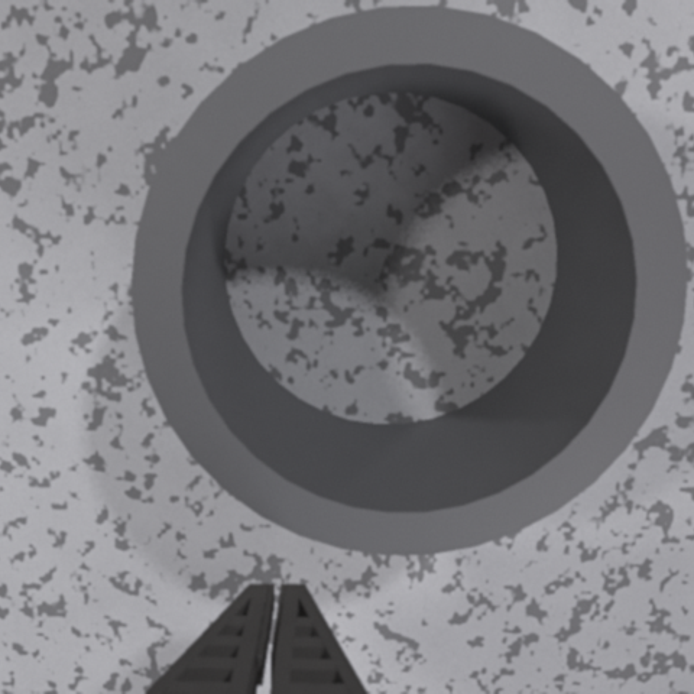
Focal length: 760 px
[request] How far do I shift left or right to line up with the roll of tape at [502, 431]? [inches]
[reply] 1.7 inches right.
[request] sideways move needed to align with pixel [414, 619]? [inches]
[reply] It comes to 1.2 inches right.
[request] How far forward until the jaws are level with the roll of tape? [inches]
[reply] About 1.1 inches.
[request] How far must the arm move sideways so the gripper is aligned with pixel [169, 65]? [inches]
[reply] My estimate is 1.0 inches left.
